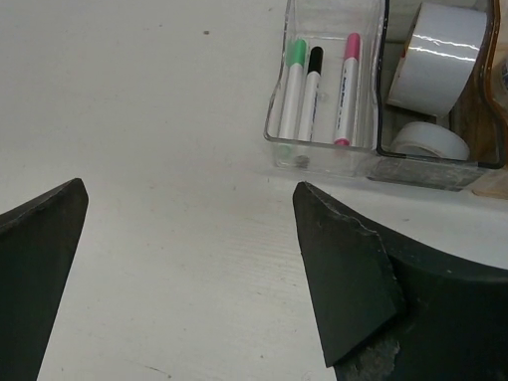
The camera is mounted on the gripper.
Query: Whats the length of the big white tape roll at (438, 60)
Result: 80 mm end to end.
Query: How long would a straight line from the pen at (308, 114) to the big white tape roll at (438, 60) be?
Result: That's roughly 112 mm.
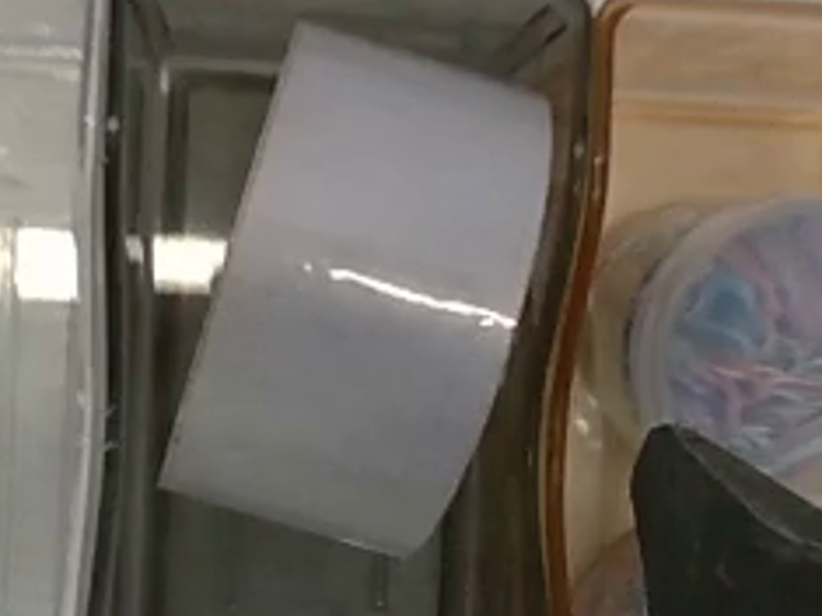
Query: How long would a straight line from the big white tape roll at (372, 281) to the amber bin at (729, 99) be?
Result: That's roughly 125 mm.
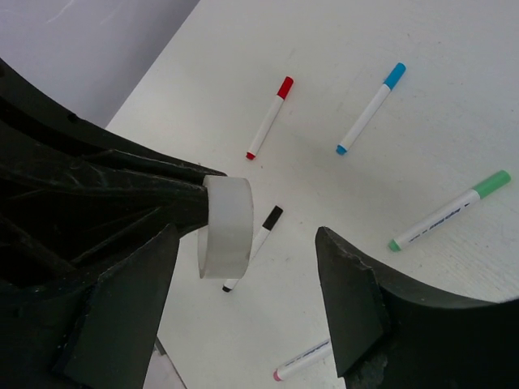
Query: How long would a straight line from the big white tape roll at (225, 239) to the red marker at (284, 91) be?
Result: That's roughly 335 mm.
